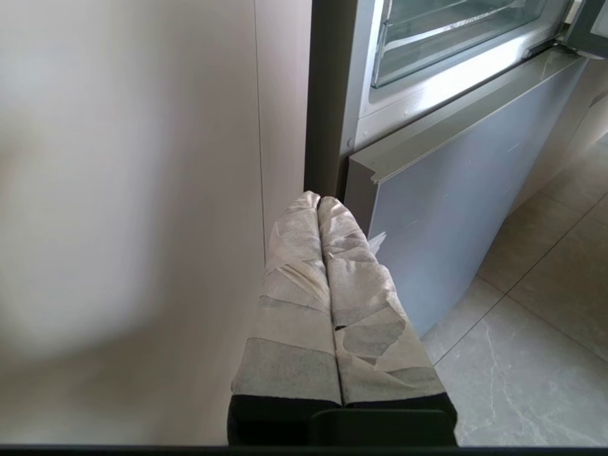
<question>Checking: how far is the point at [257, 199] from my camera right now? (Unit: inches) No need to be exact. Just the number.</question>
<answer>19</answer>
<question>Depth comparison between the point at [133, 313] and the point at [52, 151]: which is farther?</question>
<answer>point at [133, 313]</answer>
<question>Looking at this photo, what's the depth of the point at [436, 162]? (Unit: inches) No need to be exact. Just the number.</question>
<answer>22</answer>
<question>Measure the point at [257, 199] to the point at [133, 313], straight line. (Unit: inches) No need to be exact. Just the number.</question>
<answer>7</answer>
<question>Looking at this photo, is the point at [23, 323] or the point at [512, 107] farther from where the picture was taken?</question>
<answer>point at [512, 107]</answer>
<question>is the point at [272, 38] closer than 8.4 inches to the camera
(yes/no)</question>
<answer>No.</answer>
